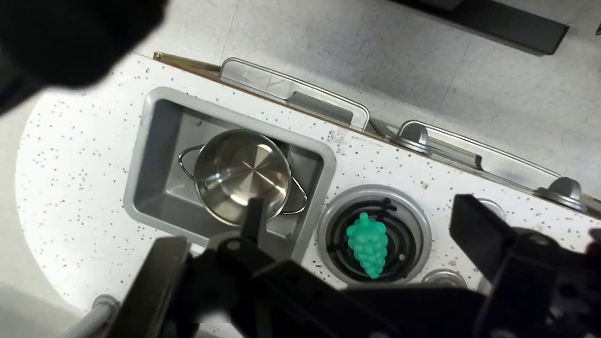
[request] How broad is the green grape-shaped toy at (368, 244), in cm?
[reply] That'd be about 4.7 centimeters.
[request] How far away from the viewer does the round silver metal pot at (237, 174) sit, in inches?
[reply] Depth: 19.2 inches.
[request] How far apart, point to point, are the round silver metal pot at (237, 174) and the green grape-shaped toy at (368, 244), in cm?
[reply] Approximately 20.7 centimeters.
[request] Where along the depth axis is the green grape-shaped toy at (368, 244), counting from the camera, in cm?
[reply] Its depth is about 39.9 centimeters.
